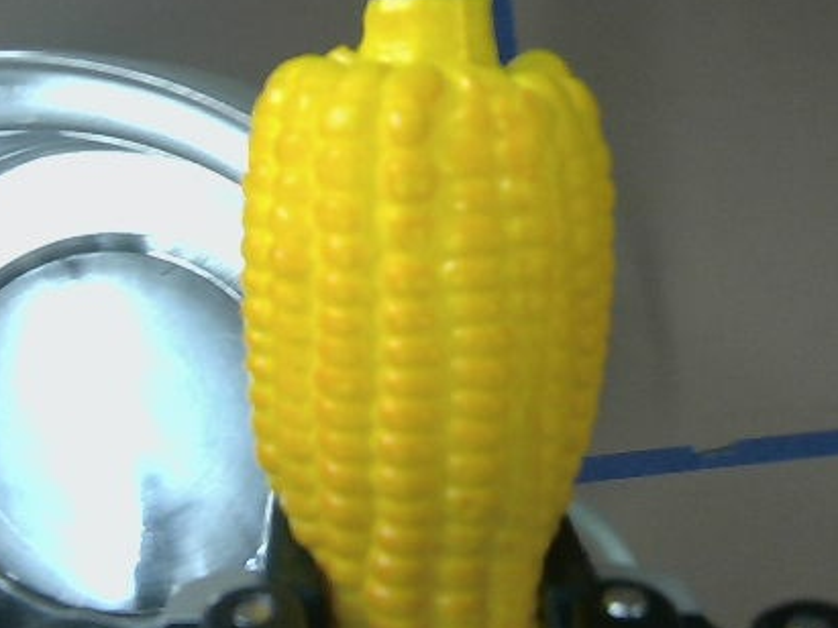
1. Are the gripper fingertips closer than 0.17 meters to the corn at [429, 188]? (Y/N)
Y
